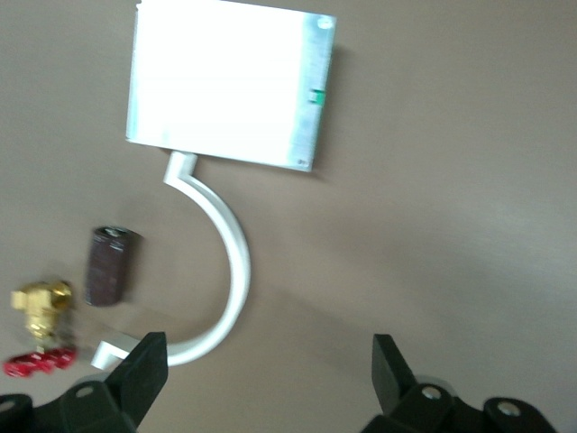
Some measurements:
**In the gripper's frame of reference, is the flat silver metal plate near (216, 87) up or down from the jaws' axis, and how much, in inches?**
Up 5.7 inches.

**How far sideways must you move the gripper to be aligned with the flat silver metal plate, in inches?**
Left 1.6 inches.

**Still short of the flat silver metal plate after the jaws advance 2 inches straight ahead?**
Yes.

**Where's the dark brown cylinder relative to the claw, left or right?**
Left.

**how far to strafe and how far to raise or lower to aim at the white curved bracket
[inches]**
Left 1.1 inches, then up 0.8 inches.

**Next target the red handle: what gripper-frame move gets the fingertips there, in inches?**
Left 7.6 inches, then down 2.5 inches, then forward 4.5 inches.

